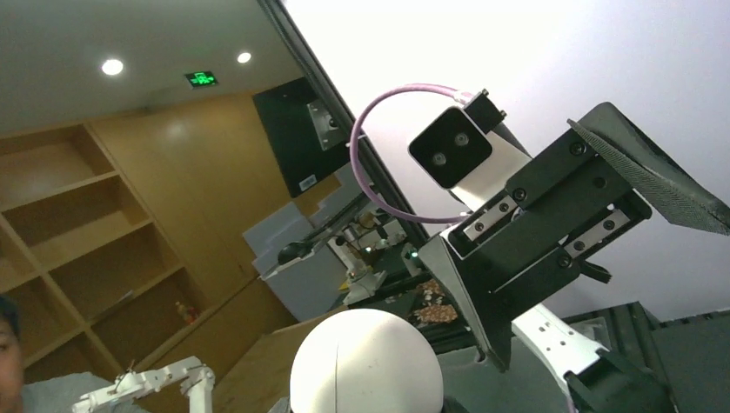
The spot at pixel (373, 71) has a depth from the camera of 27.4 in.
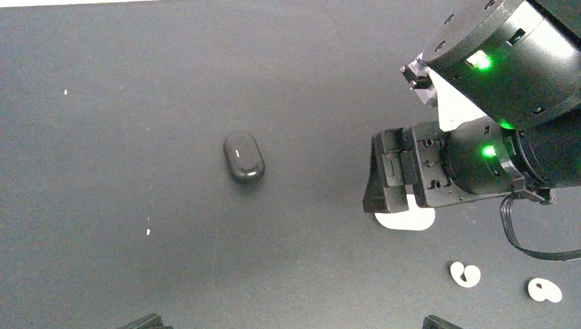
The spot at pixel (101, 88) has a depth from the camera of 15.3 in.
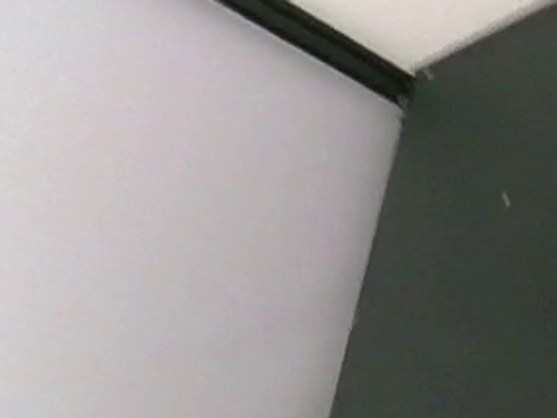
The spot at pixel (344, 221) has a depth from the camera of 36.9 in.
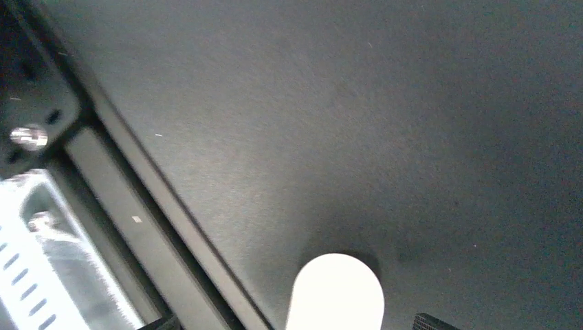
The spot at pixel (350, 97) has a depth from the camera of 5.6 in.
